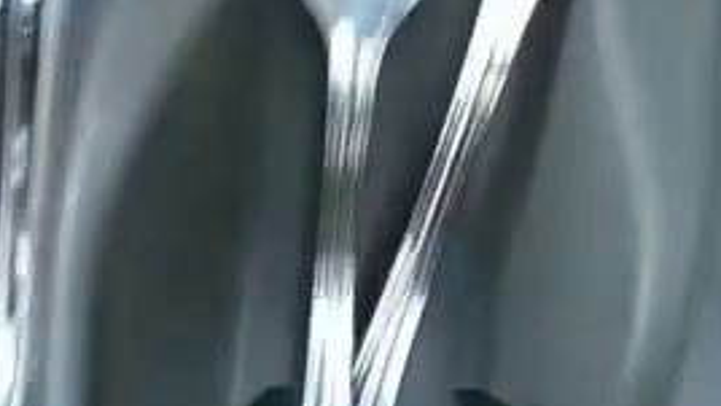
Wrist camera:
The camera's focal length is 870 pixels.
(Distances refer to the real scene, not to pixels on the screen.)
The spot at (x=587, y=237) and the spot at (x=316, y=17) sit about 4.4 cm from each other.
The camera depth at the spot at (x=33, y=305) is 11.6 cm.
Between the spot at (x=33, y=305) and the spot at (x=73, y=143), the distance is 2.5 cm.
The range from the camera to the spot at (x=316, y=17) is 11.3 cm.
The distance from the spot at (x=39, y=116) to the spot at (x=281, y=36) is 3.4 cm.
